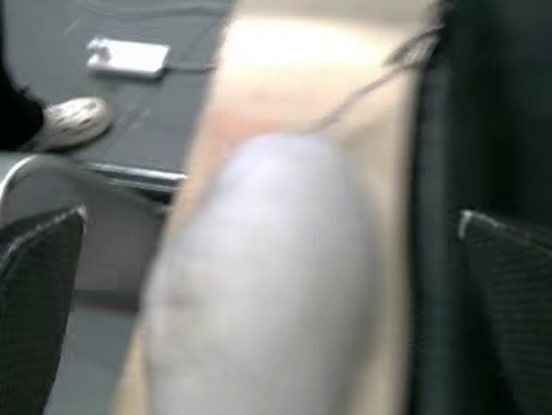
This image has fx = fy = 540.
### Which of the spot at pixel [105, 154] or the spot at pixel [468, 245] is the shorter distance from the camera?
The spot at pixel [468, 245]

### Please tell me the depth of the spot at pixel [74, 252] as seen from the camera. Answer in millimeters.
97 mm

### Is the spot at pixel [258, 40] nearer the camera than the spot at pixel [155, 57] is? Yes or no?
Yes

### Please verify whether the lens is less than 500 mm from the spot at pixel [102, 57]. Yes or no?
No

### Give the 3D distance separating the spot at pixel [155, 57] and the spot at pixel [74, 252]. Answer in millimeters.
1040 mm

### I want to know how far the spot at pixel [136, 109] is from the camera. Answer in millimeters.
1028 mm

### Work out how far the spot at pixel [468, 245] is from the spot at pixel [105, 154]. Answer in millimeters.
958 mm

